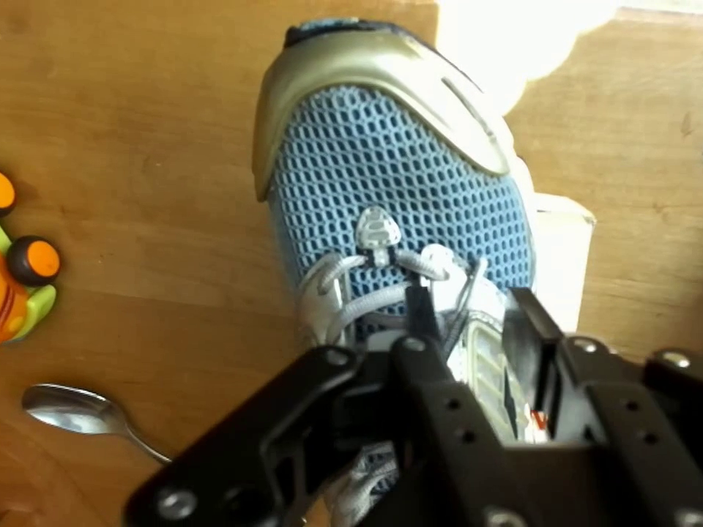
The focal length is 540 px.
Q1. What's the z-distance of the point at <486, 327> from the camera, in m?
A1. approx. 0.189 metres

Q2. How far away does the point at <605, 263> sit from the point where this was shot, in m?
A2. approx. 0.284 metres

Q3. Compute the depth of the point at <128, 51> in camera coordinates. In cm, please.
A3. approx. 26.9 centimetres

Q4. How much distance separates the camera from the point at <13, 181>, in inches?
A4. approx. 12.1 inches

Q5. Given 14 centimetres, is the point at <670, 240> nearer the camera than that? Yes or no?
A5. no

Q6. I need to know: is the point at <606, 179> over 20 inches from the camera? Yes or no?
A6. no

